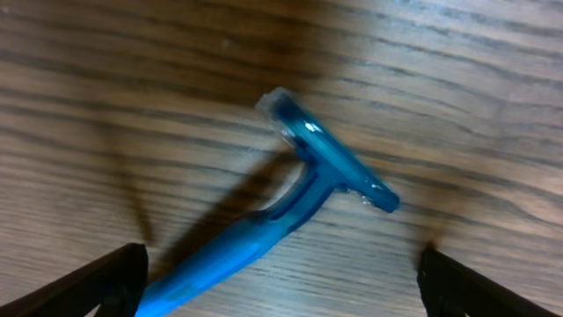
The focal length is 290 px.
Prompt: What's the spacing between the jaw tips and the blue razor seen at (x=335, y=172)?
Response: The gap is 0.04 meters.

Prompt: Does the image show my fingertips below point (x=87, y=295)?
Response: No.

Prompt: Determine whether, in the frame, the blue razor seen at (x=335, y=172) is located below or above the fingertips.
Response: The blue razor seen at (x=335, y=172) appears above the fingertips in the frame.

